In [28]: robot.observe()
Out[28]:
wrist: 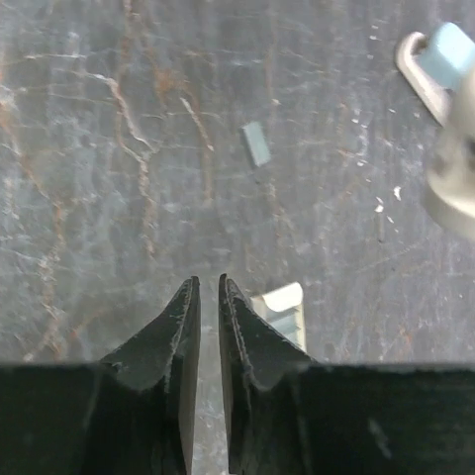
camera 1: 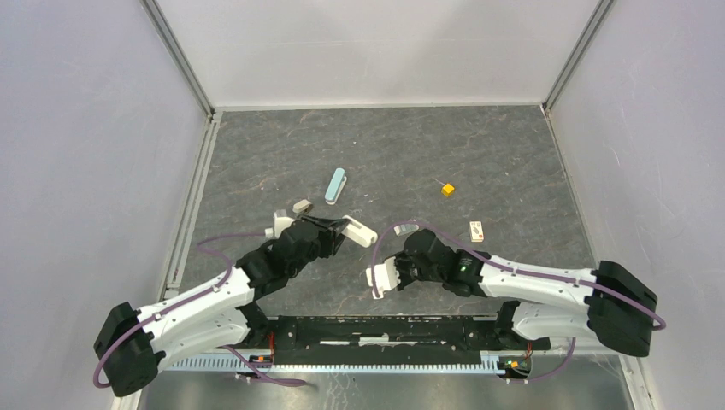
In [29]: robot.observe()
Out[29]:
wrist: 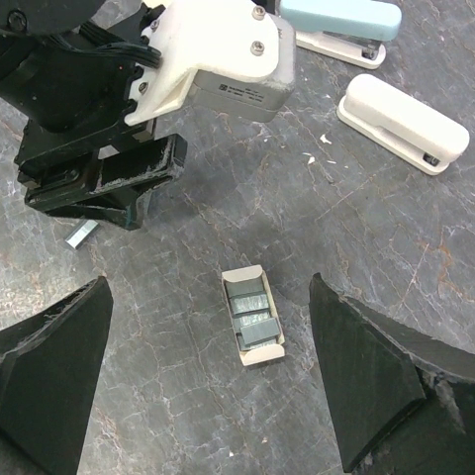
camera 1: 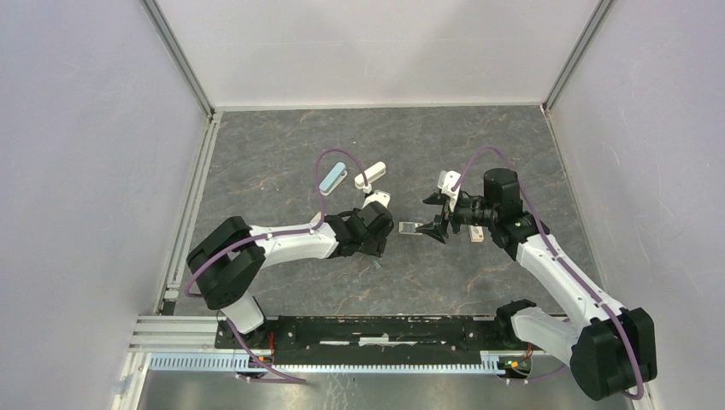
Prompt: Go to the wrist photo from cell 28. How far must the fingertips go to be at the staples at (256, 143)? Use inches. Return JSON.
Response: {"value_in": 5.2}

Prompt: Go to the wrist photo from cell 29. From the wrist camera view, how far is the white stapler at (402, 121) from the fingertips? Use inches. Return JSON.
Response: {"value_in": 10.5}

